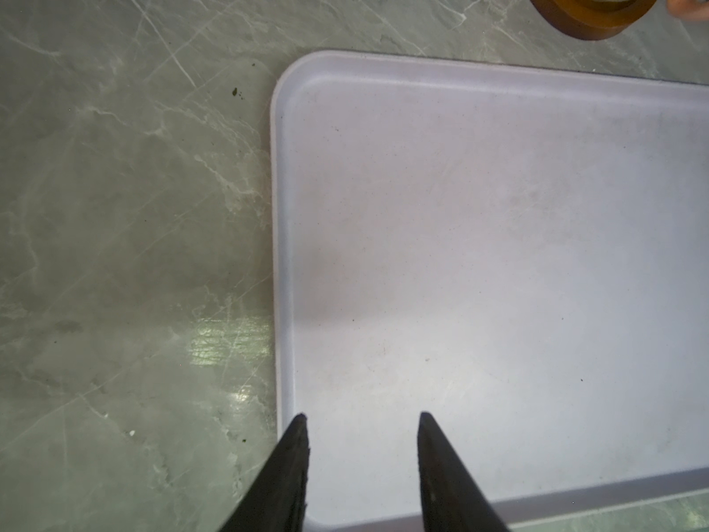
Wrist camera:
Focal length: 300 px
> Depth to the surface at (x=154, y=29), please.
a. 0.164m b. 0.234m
a
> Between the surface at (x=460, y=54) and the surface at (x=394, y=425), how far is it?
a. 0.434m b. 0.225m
b
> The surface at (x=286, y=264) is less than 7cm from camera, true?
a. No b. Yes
a
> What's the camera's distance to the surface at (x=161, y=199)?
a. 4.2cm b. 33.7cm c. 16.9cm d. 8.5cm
c
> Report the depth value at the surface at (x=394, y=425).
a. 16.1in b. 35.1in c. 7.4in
c
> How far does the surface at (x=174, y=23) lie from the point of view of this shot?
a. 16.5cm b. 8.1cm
a
